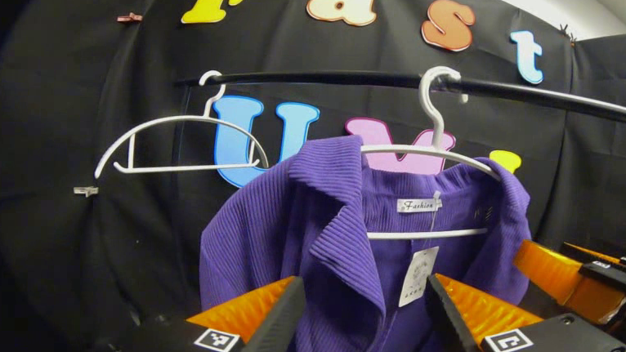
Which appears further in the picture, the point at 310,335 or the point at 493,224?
the point at 493,224

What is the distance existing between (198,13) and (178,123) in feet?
1.951

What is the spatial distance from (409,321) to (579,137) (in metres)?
1.010

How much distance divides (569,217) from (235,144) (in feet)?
4.080

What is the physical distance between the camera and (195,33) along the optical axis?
726 millimetres

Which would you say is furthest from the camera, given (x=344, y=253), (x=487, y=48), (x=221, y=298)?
(x=487, y=48)

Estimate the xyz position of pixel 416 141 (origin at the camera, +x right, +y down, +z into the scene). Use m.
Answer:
(0.310, -0.117, 0.734)

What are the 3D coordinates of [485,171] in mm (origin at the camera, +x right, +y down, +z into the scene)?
(187, -3, 241)

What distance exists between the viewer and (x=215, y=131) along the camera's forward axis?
76.8cm

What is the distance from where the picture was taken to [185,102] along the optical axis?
48.7 centimetres

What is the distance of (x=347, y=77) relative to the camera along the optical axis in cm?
27.1

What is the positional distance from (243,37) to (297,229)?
2.573ft

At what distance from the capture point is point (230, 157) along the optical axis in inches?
30.48

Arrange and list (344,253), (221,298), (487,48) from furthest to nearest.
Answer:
(487,48) → (221,298) → (344,253)

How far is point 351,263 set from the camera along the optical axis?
146 millimetres

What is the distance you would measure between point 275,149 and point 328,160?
0.583 metres

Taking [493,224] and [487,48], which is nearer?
[493,224]

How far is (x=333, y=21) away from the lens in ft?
2.314

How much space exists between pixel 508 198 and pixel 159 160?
36.82 inches

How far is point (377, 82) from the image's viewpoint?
0.255 meters

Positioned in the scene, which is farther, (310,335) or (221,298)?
(221,298)

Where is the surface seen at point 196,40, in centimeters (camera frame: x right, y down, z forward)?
(-43.4, -50.9, 73.0)

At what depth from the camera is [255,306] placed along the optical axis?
0.113 metres
